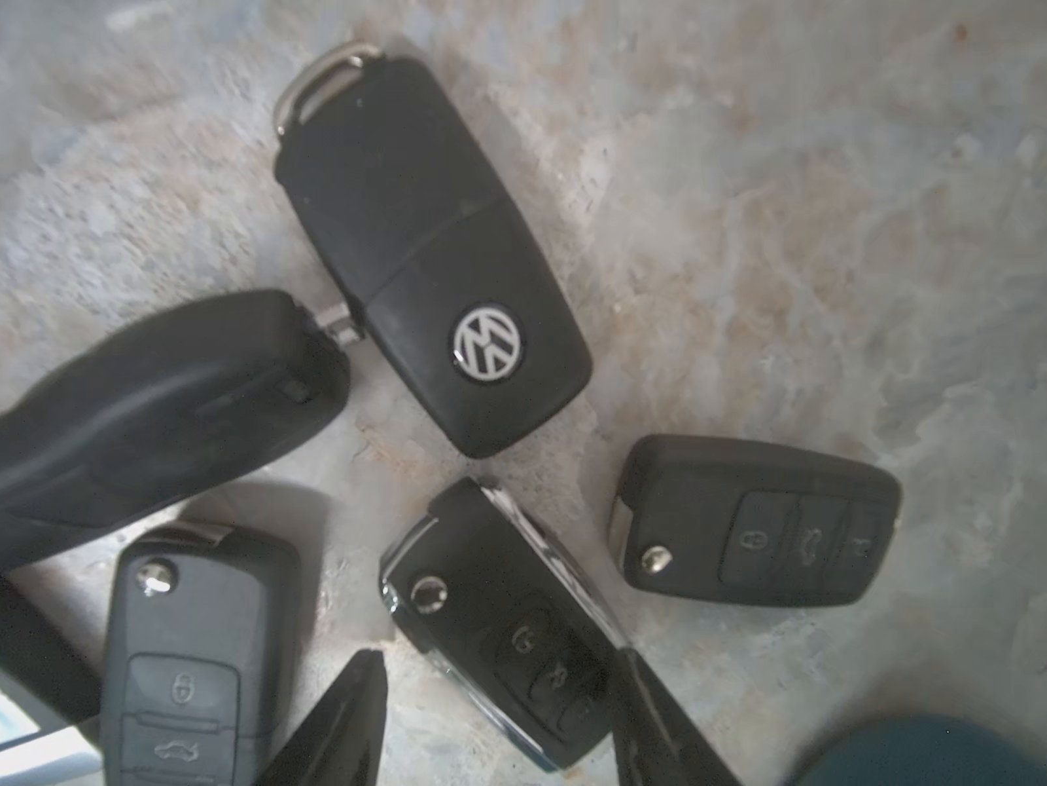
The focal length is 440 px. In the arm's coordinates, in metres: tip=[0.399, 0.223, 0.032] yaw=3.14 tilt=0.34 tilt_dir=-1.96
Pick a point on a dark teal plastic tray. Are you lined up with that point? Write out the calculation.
Dark teal plastic tray: at (944, 755)
Going straight down, the gripper lands at: (495, 667)
Offset right in the picture ≈ 0.119 m
Offset up in the picture ≈ -0.034 m
Picture right, in the arm's axes = (cos(yaw), sin(yaw)) = (cos(3.14), sin(3.14)) = (-1.000, 0.002)
Picture up, in the arm's axes = (-sin(yaw), cos(yaw)) = (-0.002, -1.000)
Move = offset right × picture right + offset up × picture up = 0.119 × (-1.000, 0.002) + (-0.034) × (-0.002, -1.000) = (-0.119, 0.034) m
New position = tip + move = (0.399, 0.223) + (-0.119, 0.034) = (0.280, 0.257) m
Distance to move = √((-0.119)² + 0.034²) = 0.124 m
Lined up (within 0.02 m)? 0.124 ≥ 0.02, so no
